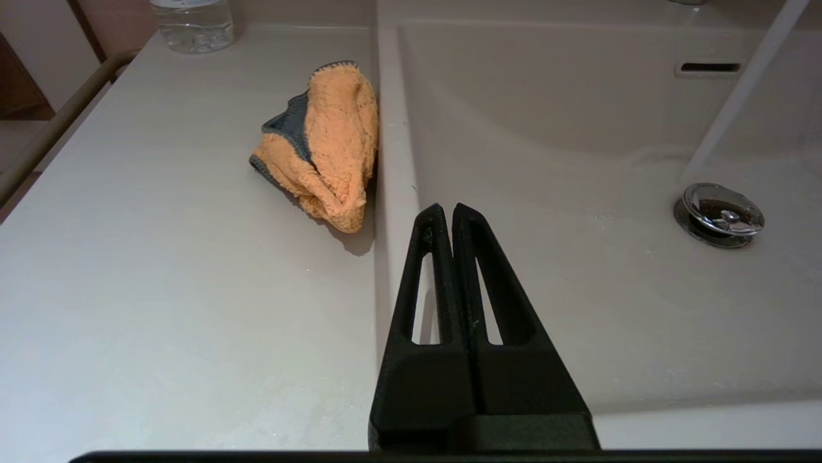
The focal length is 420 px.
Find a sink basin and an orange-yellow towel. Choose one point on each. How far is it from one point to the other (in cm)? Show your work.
Sink basin: pixel (578, 270), depth ≈ 29.9 cm
Orange-yellow towel: pixel (327, 141), depth ≈ 22.1 cm
Gap in the image plane ≈ 18.0 cm
Depth gap = 29.9 - 22.1 = 7.8 cm
Total distance = √(gap in the image plane² + depth gap²) = √(18.0² + 7.8²) = 19.6 cm
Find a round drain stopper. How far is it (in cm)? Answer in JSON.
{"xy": [719, 211], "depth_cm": 33.0}
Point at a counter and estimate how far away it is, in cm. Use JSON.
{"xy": [161, 258], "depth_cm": 24.0}
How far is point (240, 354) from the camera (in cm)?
20.3
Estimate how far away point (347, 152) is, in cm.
21.9
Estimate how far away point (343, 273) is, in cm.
23.9
